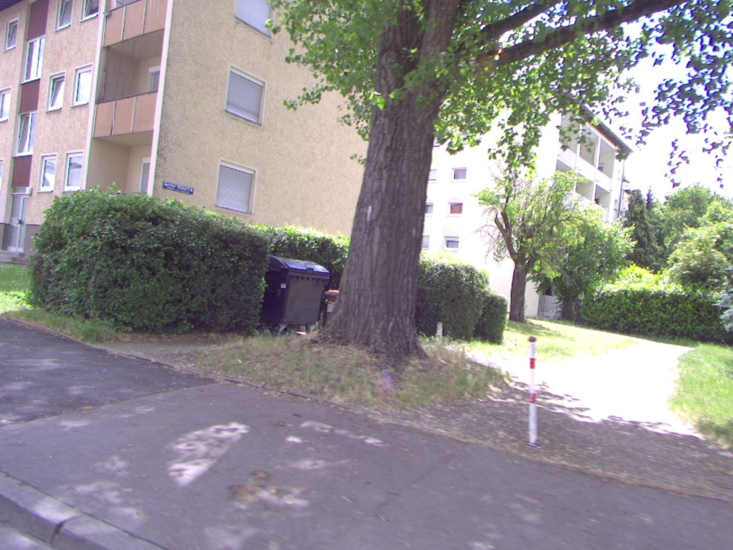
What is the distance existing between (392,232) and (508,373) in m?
3.06

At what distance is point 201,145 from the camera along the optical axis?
1610cm

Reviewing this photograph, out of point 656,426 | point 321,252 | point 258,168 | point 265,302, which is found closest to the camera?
point 656,426

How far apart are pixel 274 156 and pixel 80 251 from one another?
1052 centimetres

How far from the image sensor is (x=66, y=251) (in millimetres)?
8373

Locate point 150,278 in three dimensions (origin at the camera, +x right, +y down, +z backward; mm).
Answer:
(-3208, 54, -8282)

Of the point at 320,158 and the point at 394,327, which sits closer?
the point at 394,327

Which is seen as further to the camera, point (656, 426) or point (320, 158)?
point (320, 158)

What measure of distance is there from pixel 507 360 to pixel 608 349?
772cm

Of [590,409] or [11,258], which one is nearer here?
[590,409]

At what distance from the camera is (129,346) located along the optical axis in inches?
301

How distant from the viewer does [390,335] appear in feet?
23.0

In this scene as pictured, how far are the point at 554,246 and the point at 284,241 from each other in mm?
14288

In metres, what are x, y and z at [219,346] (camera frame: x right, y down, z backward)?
(-2.20, 1.05, -8.28)

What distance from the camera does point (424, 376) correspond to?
6629 millimetres

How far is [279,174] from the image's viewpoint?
18.5 meters

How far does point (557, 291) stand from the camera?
1367 inches

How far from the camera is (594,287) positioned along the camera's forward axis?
103 feet

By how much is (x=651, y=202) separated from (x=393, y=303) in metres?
48.7

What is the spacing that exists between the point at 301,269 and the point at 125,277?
3.17 m

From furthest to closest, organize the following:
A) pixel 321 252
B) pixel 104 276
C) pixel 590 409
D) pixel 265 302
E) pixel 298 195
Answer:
pixel 298 195, pixel 321 252, pixel 265 302, pixel 104 276, pixel 590 409

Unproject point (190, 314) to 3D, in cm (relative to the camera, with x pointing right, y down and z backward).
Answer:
(-287, 62, -904)

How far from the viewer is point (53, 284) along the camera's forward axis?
28.7 feet
